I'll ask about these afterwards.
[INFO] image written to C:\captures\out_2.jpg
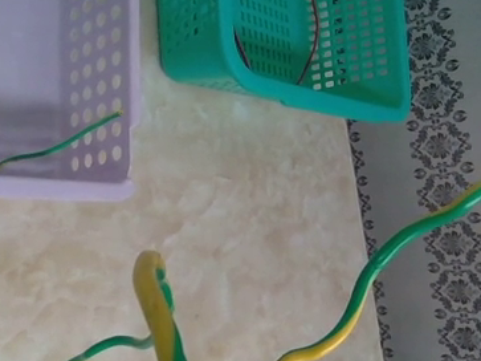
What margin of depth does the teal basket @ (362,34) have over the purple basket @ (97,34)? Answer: 21.4 centimeters.
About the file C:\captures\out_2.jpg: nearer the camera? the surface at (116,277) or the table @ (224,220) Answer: The surface at (116,277).
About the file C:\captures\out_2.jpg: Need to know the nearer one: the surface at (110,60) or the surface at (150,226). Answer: The surface at (110,60).
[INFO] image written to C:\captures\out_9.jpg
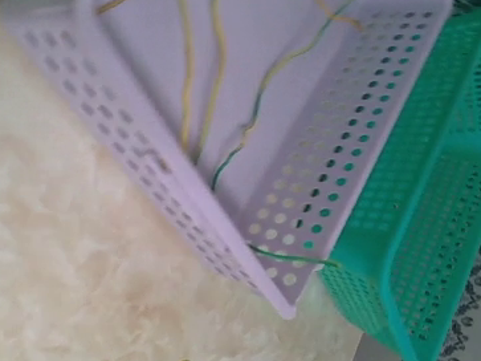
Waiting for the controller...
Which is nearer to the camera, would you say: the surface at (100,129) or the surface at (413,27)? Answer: The surface at (100,129).
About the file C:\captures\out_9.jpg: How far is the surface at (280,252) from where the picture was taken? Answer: 37.6 centimeters.
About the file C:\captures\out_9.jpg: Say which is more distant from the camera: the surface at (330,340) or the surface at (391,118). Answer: The surface at (330,340).
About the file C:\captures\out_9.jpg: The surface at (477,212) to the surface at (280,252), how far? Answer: 39.8 centimeters.
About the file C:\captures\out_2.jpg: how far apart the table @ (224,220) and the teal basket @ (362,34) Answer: 24.0 centimeters.
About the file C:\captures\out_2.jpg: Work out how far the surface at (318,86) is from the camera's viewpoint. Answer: 56.9 centimeters.
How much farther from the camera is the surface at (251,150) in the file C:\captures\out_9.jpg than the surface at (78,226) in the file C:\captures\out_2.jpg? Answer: 5.6 centimeters.
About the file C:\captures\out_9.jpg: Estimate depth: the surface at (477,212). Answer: 67.3 centimeters.
